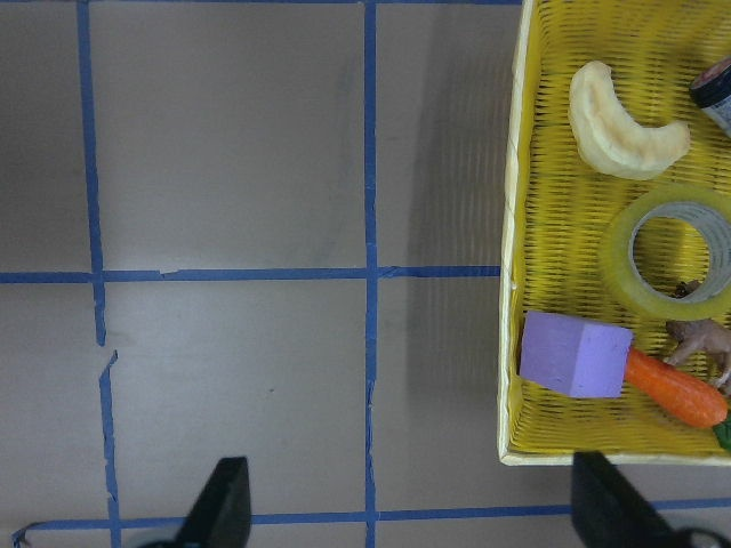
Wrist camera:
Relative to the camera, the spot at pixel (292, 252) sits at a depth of 47 centimetres.
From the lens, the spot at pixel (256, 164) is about 46 centimetres away.
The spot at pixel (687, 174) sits 48 centimetres from the camera.
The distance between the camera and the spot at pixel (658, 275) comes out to 49 centimetres.
